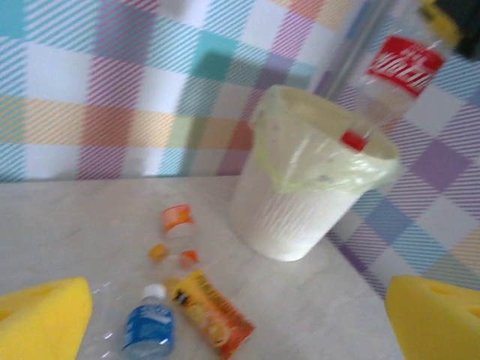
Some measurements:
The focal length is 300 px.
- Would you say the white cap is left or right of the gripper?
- left
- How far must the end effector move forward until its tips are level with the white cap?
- 9.5 in
